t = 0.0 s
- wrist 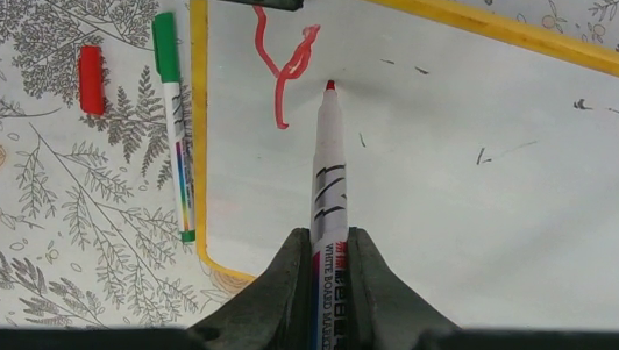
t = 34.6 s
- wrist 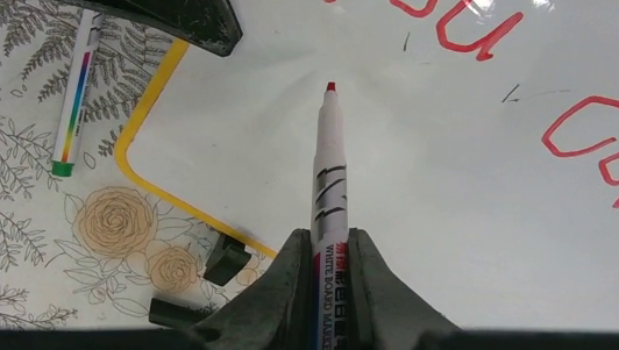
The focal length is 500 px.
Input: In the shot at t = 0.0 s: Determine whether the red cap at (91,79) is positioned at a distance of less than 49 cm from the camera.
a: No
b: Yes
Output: b
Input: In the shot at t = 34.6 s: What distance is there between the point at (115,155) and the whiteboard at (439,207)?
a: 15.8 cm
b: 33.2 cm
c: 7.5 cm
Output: a
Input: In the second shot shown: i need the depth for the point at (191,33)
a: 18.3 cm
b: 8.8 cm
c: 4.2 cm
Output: a
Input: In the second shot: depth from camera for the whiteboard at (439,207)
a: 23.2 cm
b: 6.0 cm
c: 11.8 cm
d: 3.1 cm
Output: a
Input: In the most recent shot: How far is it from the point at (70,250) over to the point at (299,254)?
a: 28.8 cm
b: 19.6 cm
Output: b
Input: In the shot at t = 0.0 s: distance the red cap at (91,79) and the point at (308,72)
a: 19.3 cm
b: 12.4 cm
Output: a
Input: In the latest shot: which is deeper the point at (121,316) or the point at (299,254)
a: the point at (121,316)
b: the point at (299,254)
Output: a
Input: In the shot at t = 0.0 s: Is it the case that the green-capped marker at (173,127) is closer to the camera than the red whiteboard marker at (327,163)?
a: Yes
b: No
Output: b
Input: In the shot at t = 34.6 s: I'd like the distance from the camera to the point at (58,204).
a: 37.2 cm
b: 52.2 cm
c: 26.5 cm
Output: c
